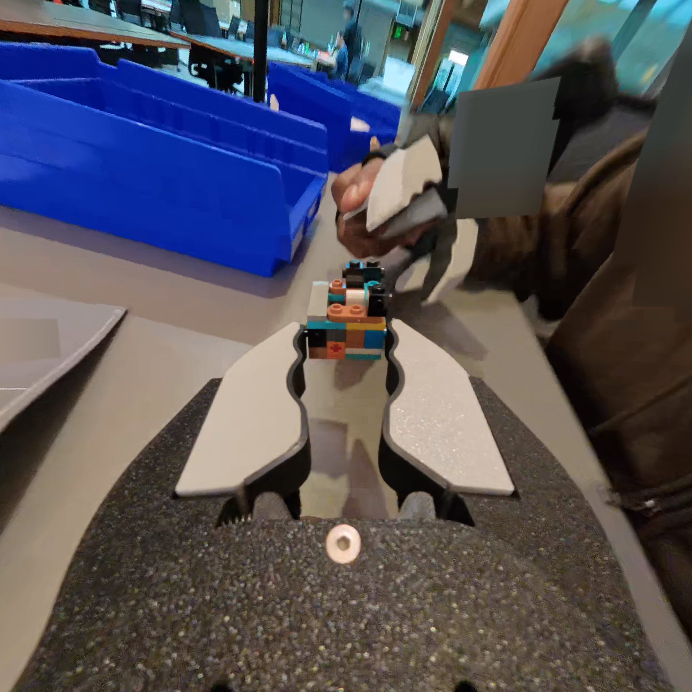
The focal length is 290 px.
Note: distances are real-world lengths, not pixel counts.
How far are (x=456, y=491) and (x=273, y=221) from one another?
239 mm

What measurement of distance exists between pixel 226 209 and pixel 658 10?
5654 millimetres

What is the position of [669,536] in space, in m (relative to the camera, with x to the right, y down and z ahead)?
(0.205, 0.121, 0.184)

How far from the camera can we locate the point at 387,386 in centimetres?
12.2

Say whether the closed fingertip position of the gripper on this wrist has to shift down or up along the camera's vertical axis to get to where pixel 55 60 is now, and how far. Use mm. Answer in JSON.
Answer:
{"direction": "up", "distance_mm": 286}

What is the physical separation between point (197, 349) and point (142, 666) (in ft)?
0.64

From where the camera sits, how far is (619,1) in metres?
3.28

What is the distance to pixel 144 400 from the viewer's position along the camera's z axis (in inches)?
6.85

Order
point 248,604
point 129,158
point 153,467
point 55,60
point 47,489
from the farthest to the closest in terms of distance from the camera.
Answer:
point 55,60
point 129,158
point 47,489
point 153,467
point 248,604

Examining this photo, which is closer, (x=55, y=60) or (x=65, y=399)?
(x=65, y=399)

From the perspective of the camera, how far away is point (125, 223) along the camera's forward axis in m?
0.26

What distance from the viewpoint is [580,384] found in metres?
0.27

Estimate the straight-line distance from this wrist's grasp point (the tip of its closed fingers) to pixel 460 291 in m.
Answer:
0.27

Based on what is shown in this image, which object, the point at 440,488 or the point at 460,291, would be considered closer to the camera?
the point at 440,488

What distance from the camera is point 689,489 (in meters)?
0.18

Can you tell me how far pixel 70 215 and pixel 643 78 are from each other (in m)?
5.29

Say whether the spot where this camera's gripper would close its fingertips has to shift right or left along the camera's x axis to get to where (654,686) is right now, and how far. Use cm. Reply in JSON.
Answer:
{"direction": "right", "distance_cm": 4.2}

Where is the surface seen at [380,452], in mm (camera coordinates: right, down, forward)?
(9, 28, 77)

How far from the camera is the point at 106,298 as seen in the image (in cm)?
22.1

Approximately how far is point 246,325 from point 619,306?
31.7 cm

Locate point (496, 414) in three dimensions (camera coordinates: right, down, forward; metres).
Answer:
(0.041, 0.019, 0.079)

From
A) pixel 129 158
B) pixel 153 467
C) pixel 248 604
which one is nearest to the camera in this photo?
pixel 248 604

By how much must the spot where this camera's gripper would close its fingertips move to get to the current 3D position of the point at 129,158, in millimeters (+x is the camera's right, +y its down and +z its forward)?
(-162, -131, 74)

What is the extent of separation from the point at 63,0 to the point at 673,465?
6247 mm

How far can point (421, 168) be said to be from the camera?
17.5 cm

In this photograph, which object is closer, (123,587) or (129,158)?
(123,587)

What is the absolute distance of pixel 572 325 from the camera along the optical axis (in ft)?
0.95
